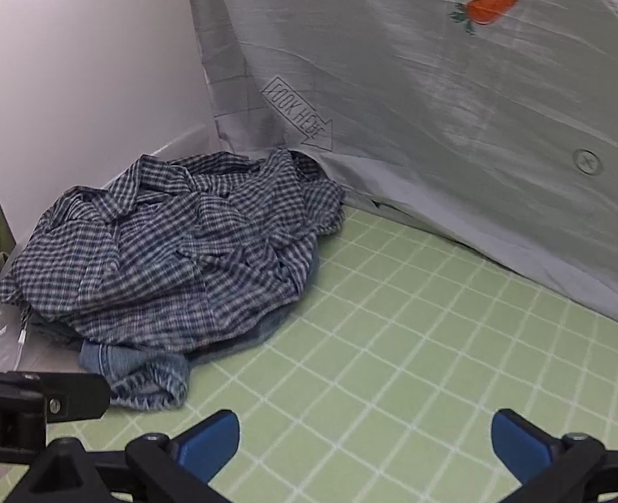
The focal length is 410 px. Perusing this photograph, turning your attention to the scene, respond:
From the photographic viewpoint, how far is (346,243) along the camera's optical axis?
1.663 feet

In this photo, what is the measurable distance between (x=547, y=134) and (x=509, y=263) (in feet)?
0.529

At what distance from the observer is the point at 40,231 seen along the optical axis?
1.469 ft

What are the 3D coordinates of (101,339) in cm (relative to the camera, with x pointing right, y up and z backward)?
(-19.7, -7.5, -34.4)

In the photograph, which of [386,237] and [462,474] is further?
[386,237]

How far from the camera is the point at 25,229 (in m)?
0.472

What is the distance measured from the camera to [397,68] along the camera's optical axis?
1.434 ft

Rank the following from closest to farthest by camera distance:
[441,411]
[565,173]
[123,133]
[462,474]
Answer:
[462,474], [441,411], [565,173], [123,133]

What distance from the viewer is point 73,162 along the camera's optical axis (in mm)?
516

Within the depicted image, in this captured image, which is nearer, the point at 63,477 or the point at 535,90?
the point at 63,477

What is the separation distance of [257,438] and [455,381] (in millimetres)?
172

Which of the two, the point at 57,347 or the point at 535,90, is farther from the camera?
the point at 57,347

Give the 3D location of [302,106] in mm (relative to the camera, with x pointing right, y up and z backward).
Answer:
(-14, 212, -574)

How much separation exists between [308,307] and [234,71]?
17.05 inches

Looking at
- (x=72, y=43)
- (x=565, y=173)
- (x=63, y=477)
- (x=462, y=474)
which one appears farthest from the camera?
(x=72, y=43)

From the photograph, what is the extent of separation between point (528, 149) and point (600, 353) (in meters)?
0.221

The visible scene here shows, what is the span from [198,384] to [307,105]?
0.407 meters

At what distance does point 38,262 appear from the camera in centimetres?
38.5

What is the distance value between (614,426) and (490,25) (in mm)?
388

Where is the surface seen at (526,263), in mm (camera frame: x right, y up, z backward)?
(247, -9, -423)

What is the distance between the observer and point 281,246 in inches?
17.31

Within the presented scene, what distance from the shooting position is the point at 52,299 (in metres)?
0.358

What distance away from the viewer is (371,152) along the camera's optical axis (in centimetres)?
53.4
